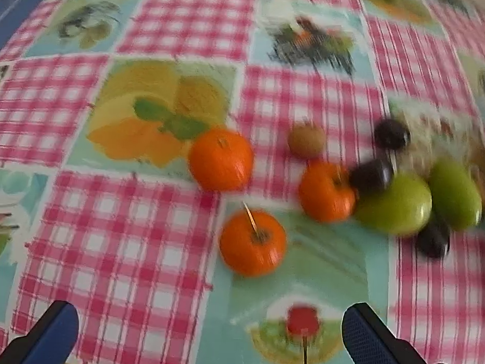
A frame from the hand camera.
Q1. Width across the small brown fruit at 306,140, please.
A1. 1.0 in

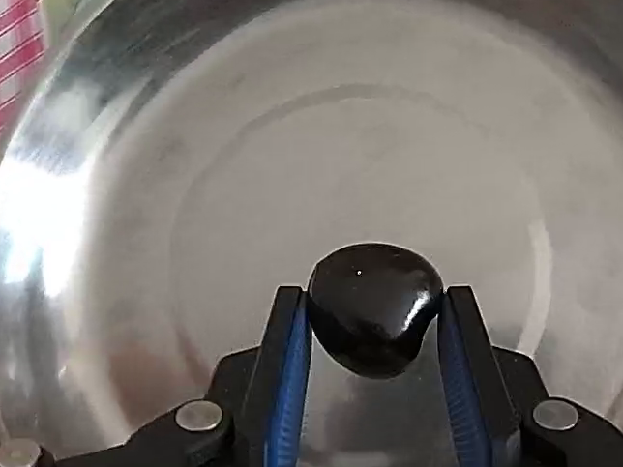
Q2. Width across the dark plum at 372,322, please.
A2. 1.0 in

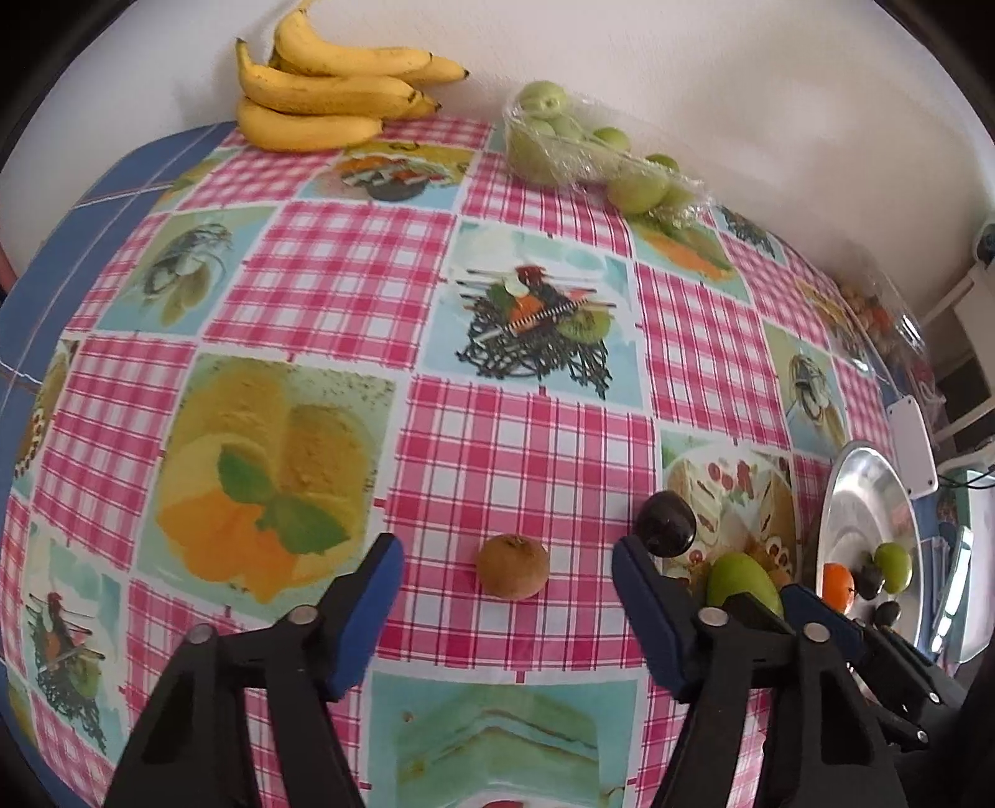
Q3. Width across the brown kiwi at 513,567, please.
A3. 1.1 in

